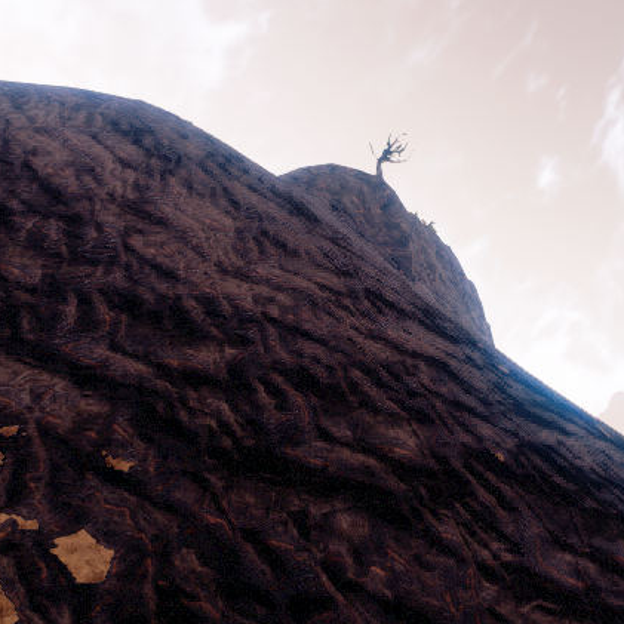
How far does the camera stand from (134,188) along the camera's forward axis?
36.6 ft

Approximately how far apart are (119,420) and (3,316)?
2.39 meters

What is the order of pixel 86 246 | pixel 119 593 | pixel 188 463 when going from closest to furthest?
1. pixel 119 593
2. pixel 188 463
3. pixel 86 246

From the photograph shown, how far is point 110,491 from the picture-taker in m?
4.43

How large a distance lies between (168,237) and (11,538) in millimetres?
7155

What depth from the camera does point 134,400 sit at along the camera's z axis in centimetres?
578

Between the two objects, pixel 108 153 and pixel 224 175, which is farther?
pixel 224 175

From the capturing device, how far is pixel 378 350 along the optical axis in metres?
8.61

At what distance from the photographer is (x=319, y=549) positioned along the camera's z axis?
449 cm

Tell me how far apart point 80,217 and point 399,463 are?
7.43 m

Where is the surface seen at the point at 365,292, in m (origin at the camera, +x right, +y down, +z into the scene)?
(1.28, -0.46, 10.89)

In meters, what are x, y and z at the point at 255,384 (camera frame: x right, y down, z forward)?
(-0.73, 0.98, 6.70)

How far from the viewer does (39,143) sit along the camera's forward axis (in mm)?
10904

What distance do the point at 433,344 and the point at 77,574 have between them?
296 inches

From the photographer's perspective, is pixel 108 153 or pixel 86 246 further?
pixel 108 153

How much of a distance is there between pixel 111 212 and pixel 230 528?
7580mm

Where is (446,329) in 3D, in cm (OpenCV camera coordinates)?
(328, 42, 1115)

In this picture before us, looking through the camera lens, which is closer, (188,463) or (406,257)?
(188,463)

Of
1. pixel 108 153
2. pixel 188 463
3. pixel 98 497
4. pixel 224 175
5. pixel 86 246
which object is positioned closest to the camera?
pixel 98 497

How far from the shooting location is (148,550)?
3.98 m

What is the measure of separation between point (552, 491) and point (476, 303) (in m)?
28.2

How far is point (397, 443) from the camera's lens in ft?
20.7

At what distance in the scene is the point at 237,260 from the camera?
10198 millimetres
